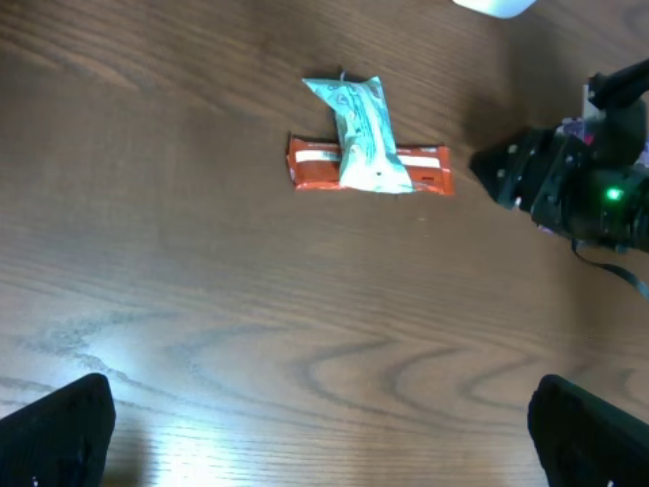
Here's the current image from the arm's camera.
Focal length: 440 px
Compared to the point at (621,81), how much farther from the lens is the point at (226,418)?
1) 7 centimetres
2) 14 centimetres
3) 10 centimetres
1
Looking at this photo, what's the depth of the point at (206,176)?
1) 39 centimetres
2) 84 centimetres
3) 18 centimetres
1
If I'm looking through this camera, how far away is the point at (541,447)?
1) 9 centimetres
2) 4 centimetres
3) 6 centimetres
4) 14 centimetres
1
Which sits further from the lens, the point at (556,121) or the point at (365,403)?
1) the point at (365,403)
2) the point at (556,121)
2
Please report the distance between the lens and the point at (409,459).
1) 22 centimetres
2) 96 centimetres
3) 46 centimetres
3
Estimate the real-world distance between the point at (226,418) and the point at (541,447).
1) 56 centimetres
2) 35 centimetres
2
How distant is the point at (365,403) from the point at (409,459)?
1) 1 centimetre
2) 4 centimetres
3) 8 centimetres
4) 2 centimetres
3
